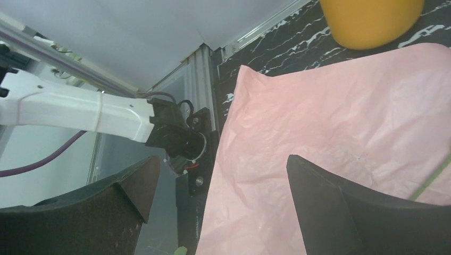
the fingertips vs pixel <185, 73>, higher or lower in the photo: lower
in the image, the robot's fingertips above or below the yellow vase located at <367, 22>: below
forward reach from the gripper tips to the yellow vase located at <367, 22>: 0.22 meters
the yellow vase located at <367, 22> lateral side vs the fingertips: right
